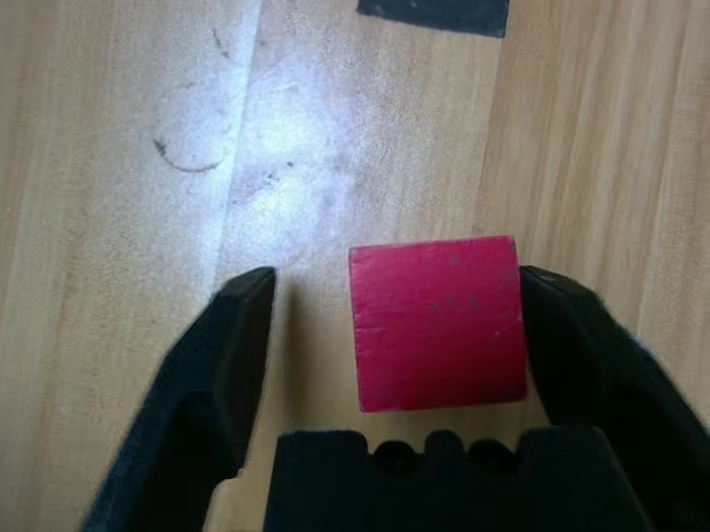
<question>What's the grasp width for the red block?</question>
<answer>Approx. 3.9 centimeters.</answer>
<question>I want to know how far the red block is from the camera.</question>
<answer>Approx. 10.0 centimeters.</answer>
